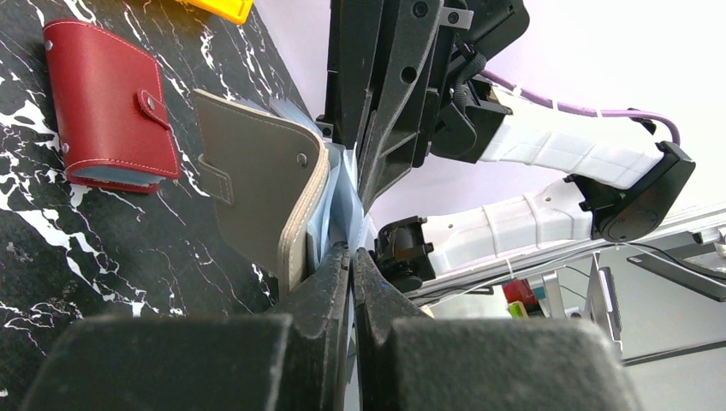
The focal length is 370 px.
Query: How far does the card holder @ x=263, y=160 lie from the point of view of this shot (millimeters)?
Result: 168 mm
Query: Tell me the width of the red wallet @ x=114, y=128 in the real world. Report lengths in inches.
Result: 2.8 in
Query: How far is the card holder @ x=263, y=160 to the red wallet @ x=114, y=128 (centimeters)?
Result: 13.4 cm
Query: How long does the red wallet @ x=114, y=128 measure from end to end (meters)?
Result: 0.111 m
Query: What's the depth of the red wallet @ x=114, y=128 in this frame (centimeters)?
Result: 23.5 cm
